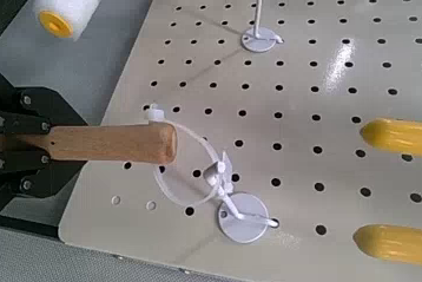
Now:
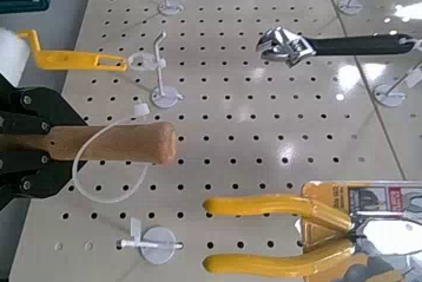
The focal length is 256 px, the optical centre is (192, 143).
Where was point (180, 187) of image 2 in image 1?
[277, 146]
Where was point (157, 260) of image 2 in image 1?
[241, 237]
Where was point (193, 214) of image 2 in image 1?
[295, 183]
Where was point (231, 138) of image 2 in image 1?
[353, 91]
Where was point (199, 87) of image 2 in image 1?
[305, 30]
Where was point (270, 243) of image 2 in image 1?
out of view
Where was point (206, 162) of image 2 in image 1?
[315, 118]
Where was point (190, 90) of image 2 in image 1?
[292, 33]
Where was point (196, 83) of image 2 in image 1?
[300, 25]
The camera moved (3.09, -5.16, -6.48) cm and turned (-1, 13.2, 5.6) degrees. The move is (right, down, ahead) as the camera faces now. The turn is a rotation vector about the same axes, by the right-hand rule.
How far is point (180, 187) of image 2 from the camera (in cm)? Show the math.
Same point in image 1: (277, 146)
Lens distortion: small
Without the rotation = (277, 146) rotated by (1, -13.2, -5.6) degrees = (215, 136)
Disparity in y = 136 - 187 = -51 px
Pixels from centre = 136 - 143 = -7 px
Depth = (focal length * move down - pixels from centre * move ahead) / disparity = (256 * (-5.16) - (-7) * (-6.48)) / (-51) = (-1320.96 - 45.36) / (-51) = -1366.32 / (-51) = 26.8 cm
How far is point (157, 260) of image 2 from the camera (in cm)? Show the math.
Same point in image 1: (241, 237)
Lens distortion: small
Without the rotation = (241, 237) rotated by (1, -13.2, -5.6) degrees = (190, 228)
Disparity in x = 190 - 157 = 33 px
Pixels from centre = 190 - 192 = -2 px
Depth = (focal length * move right - pixels from centre * move ahead) / disparity = (256 * 3.09 - (-2) * (-6.48)) / 33 = (791.04 - 12.96) / 33 = 778.08 / 33 = 23.6 cm
